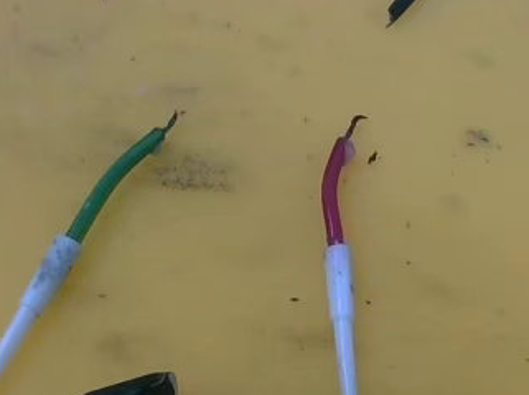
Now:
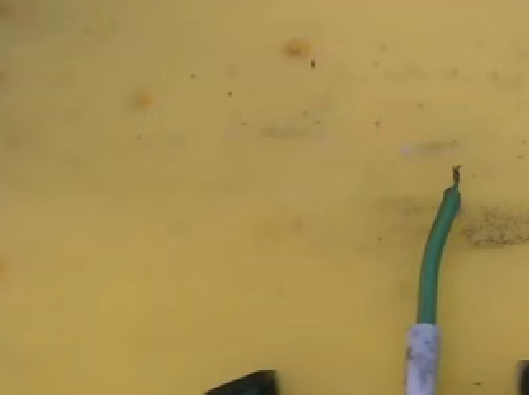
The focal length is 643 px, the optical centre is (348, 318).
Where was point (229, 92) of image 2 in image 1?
[19, 7]
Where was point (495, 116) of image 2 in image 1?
[241, 73]
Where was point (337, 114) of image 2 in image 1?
[102, 44]
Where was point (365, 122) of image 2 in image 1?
[122, 56]
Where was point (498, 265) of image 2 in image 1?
[172, 203]
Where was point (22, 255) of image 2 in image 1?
out of view
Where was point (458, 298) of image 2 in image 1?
[123, 223]
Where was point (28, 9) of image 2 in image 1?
out of view
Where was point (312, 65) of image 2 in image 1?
out of view
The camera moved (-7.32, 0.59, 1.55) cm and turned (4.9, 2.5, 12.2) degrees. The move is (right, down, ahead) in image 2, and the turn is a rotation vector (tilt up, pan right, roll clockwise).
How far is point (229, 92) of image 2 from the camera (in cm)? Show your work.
In image 1: (19, 7)
Lens distortion: too large to triangulate
Estimated depth ≈ 13.8 cm
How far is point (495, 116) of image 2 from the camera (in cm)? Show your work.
In image 1: (241, 73)
Lens distortion: small
Corrected for the turn = (241, 73) rotated by (-4.9, -2.5, -12.2) degrees = (172, 162)
Parallax in x = 172 - 495 = -323 px
Pixels from centre = 172 - 348 = -176 px
Depth = (focal length × move right - pixels from centre × move ahead) / parallax = (643 × (-7.32) - (-176) × 1.55) / (-323) = (-4706.76 - (-272.8)) / (-323) = -4433.96 / (-323) = 13.7 cm
